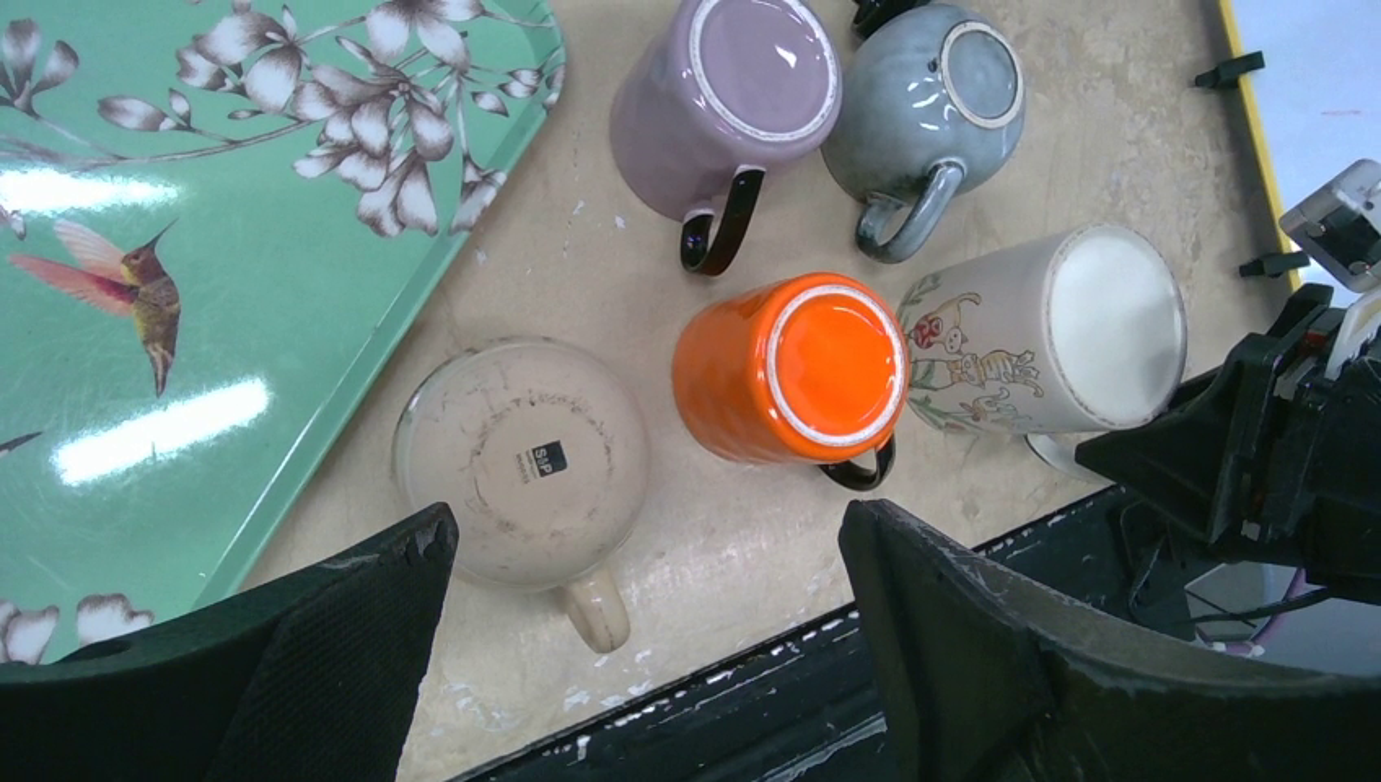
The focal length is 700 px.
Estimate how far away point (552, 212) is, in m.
0.34
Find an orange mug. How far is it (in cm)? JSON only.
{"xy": [789, 365], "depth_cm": 29.2}
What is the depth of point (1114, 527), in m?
0.48
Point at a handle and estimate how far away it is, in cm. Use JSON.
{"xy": [889, 251], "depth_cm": 36.6}
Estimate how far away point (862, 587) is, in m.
0.15
